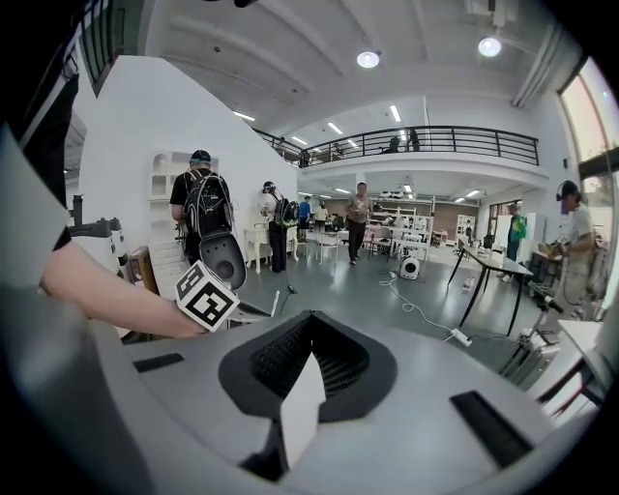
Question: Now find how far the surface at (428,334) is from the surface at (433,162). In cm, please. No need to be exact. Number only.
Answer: 396

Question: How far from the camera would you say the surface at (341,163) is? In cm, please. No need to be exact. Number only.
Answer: 454

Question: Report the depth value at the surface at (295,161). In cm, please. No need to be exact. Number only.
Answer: 619

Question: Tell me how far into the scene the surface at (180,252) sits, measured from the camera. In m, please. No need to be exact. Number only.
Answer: 1.48

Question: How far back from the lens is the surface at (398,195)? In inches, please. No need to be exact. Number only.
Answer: 149

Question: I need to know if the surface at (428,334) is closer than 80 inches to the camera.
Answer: yes

